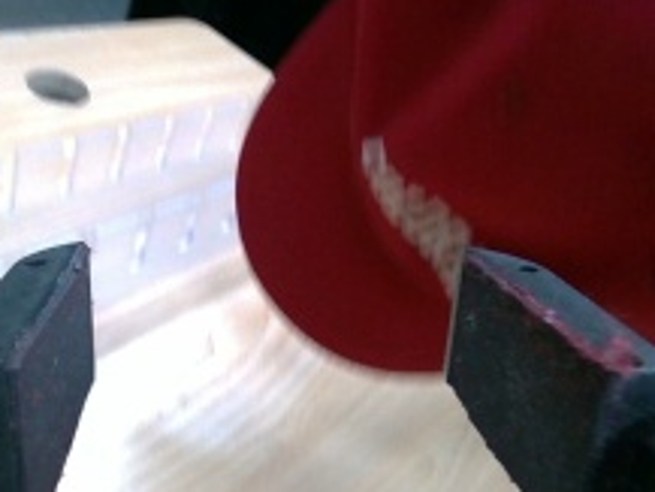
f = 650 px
the depth at the spot at pixel (1, 363)? No need to be exact.
Answer:
6 centimeters.
Guess how far the spot at pixel (155, 167) is from the lens. No need to be exact.
Answer:
41 centimeters.
Estimate how far the spot at pixel (200, 303) lies from the spot at pixel (587, 393) in the physical scene. No need to be exact.
Answer:
32 centimeters.
Which of the spot at pixel (312, 415) and the spot at pixel (31, 101) is at the greater distance from the camera?
Answer:
The spot at pixel (31, 101).
Camera distance of the spot at pixel (200, 303)? No need to be exact.
Answer:
38 centimeters.
Report the depth value at the spot at pixel (460, 436). No need to be exact.
Answer:
40 centimeters.
